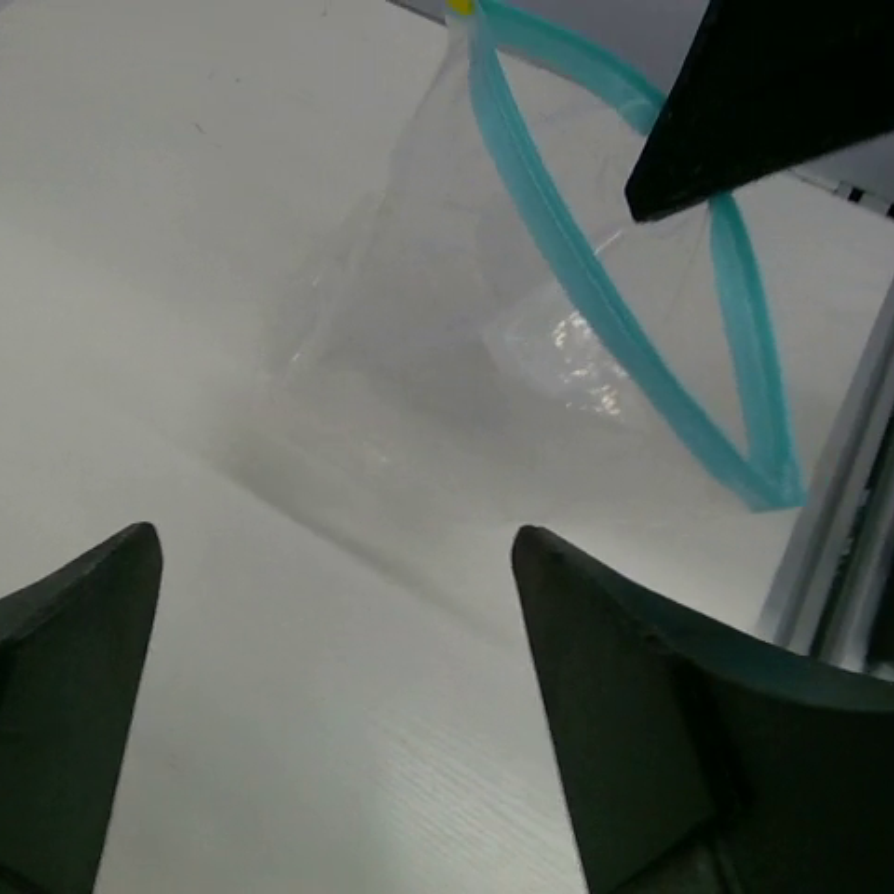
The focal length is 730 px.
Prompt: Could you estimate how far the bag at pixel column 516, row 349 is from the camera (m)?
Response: approximately 0.452 m

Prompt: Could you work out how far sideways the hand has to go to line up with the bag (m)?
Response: 0.103 m to the right

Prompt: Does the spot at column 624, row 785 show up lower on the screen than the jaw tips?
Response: yes

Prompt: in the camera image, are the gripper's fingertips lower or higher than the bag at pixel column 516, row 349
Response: lower

